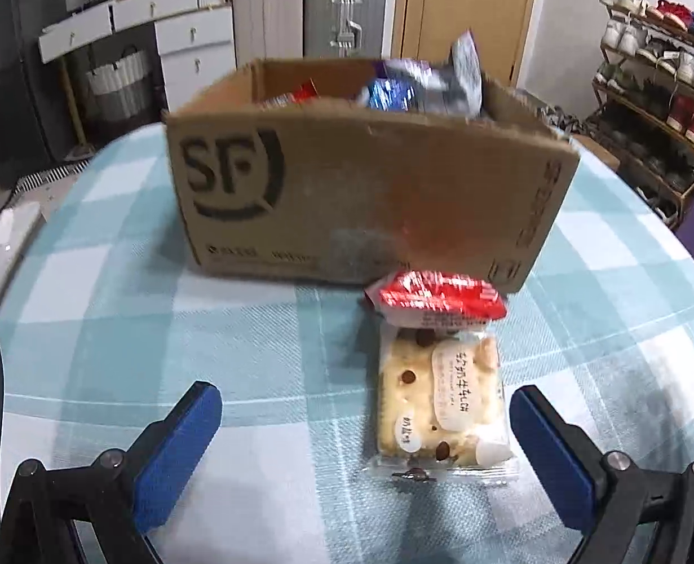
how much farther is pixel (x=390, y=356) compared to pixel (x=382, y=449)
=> 0.028 m.
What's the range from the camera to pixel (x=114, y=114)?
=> 1.507 m.
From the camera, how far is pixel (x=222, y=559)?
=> 0.130 m.
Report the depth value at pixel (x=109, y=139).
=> 1.625 m.
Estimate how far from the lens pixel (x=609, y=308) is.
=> 0.246 m.
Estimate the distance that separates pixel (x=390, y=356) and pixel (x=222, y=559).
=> 0.153 m.
